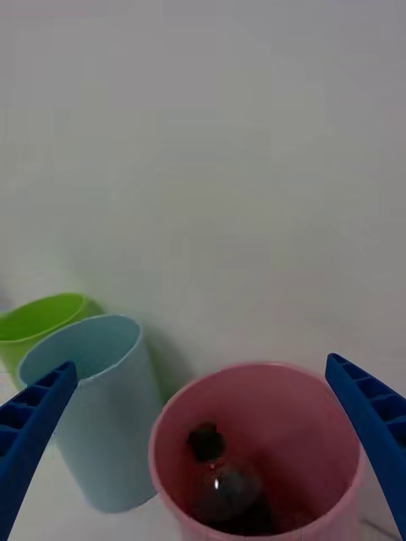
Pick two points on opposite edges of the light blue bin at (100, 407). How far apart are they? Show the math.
Physical size ≈ 26.4 cm
Edge pixels: (65, 326), (154, 490)
Size in pixels = √((154 - 65)² + (490 - 326)²) = 187 px
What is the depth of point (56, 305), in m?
0.633
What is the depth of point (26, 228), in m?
0.663
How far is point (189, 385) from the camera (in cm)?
32.2
